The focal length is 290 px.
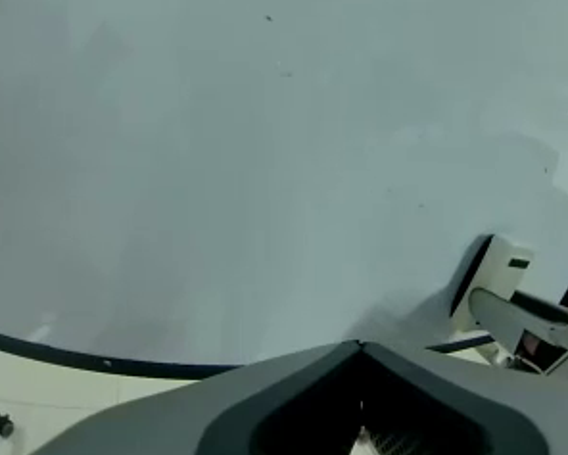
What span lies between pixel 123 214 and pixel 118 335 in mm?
110

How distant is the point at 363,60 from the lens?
15.9cm

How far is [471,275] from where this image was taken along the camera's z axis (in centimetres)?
27.0

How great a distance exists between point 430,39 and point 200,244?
0.702 feet

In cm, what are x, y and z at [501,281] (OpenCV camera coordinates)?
(21.4, 6.2, 23.9)

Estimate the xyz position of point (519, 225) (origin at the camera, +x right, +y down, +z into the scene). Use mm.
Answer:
(269, 5, 266)

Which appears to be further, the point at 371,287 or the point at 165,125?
the point at 371,287

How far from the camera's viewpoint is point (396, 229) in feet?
0.757

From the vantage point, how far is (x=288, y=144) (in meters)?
0.182

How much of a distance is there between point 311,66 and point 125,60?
107mm

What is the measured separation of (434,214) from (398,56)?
13.9cm

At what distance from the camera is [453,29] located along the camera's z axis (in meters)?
0.152

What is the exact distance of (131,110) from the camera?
159mm

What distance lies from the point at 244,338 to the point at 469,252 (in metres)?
0.238

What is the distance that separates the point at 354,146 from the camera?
0.189 meters

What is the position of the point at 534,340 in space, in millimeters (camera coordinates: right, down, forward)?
(198, 104, 178)

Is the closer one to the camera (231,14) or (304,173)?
(231,14)

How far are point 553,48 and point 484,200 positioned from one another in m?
0.171

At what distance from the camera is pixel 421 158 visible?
201 millimetres

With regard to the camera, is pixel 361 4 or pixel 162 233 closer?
pixel 361 4

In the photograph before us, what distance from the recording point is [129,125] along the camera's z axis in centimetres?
16.3
